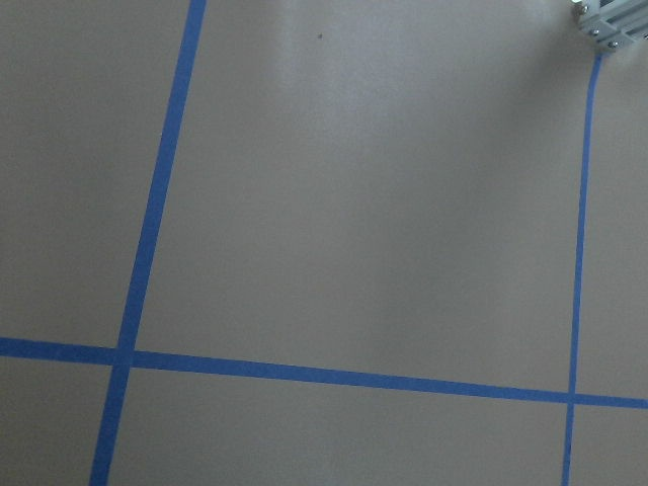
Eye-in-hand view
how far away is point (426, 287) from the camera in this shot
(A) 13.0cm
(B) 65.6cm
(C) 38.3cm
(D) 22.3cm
(C) 38.3cm

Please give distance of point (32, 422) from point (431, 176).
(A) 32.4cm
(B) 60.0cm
(A) 32.4cm

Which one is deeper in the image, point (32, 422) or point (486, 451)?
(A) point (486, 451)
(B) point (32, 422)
(A) point (486, 451)

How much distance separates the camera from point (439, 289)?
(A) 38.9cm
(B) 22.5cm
(A) 38.9cm

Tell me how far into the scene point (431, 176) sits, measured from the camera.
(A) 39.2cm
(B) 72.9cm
(A) 39.2cm

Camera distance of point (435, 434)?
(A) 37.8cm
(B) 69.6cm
(A) 37.8cm

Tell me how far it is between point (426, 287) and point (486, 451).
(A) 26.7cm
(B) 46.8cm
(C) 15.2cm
(C) 15.2cm

